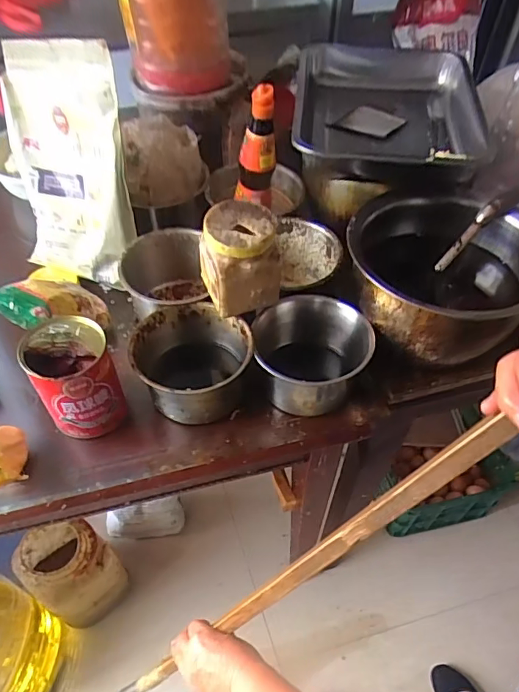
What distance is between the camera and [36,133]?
2.475ft

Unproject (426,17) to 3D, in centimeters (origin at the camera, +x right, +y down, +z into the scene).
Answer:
(27.1, -50.2, 97.0)

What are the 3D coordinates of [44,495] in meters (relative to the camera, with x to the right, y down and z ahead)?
(-0.270, 0.193, 0.575)

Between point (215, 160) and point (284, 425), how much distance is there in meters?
0.49

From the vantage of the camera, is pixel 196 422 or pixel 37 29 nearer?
pixel 196 422

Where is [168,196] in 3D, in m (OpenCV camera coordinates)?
(-0.152, -0.217, 0.883)

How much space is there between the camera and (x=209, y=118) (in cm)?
89.7

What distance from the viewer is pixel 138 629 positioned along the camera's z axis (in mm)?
1150

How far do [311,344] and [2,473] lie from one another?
442 mm

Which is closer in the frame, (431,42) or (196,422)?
(196,422)

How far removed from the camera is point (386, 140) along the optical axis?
2.792 feet

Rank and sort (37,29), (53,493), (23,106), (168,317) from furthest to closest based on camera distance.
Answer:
(37,29) > (23,106) > (168,317) > (53,493)

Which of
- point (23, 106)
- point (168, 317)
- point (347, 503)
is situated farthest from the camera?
point (347, 503)

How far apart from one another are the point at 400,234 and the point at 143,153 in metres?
0.41

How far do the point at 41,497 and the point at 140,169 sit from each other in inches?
21.04

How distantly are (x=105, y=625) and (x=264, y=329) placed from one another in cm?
95.1

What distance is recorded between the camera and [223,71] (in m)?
0.92

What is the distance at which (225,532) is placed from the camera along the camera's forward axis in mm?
1305

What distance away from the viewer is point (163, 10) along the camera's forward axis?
0.84 meters

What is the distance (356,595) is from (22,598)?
0.84 meters

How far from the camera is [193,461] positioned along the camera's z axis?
2.019 feet

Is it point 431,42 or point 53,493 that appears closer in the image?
point 53,493

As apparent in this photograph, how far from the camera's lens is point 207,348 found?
721 millimetres
